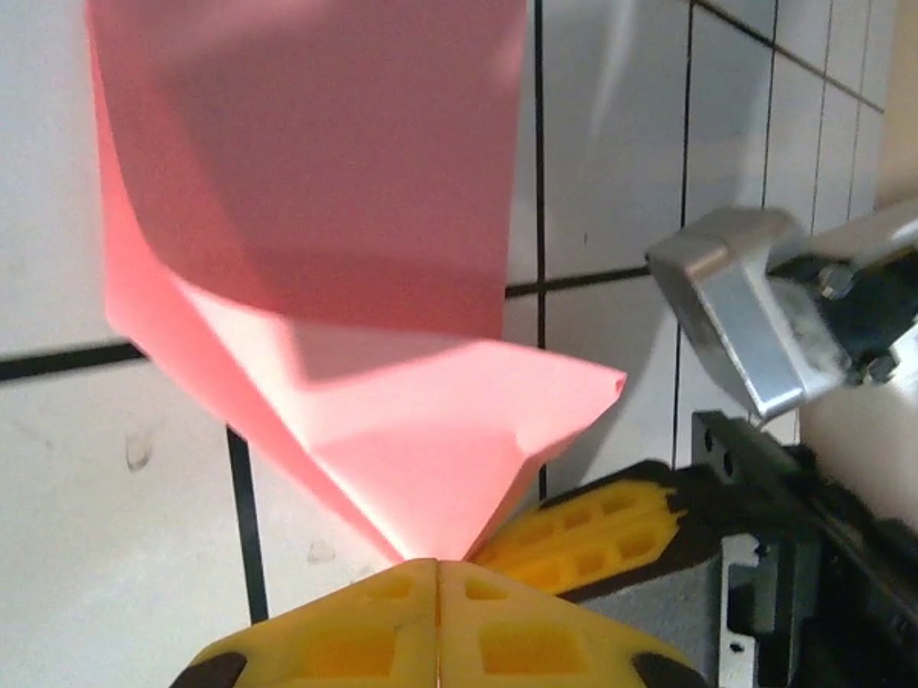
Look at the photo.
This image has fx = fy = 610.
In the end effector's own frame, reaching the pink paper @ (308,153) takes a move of 2.5cm left, 5.8cm up and 5.5cm forward.
